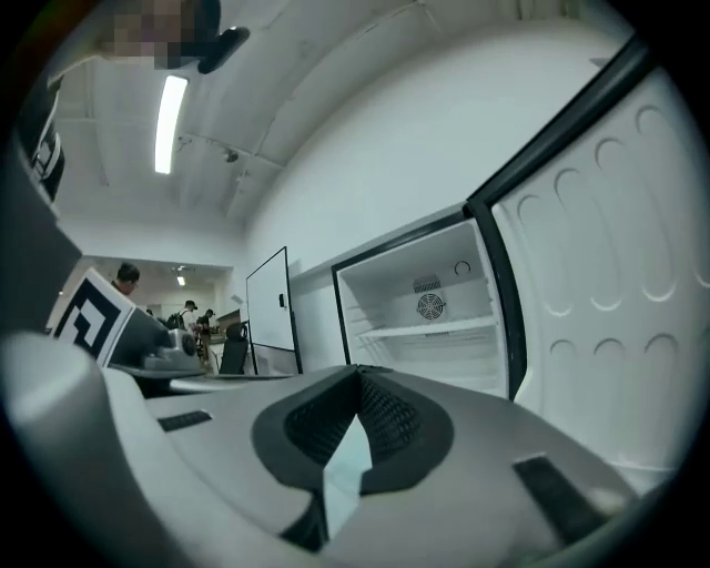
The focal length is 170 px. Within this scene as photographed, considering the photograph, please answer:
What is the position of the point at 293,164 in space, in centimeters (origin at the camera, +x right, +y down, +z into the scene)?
(-76.0, -142.0, 172.0)

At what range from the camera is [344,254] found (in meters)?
1.12

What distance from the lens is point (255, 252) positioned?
7.522ft

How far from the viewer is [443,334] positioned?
467 mm

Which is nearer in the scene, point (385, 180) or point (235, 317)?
point (385, 180)

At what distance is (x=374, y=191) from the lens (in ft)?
3.13

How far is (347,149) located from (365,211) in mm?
643

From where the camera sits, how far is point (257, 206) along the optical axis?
2.43 meters

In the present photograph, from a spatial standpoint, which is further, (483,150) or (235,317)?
(235,317)

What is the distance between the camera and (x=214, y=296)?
3.30 m

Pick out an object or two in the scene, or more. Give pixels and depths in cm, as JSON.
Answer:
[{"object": "whiteboard", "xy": [273, 311], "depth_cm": 146.9}]

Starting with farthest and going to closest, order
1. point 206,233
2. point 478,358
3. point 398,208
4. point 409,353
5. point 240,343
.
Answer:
point 206,233 → point 240,343 → point 398,208 → point 409,353 → point 478,358

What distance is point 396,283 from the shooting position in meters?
0.58

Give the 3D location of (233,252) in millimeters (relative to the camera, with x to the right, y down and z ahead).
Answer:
(-2186, -523, 2575)

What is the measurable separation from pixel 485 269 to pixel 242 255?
3.36 m

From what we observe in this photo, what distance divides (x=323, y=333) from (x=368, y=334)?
105.6cm

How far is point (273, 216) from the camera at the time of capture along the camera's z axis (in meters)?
1.93

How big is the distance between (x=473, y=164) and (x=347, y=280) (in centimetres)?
79.8
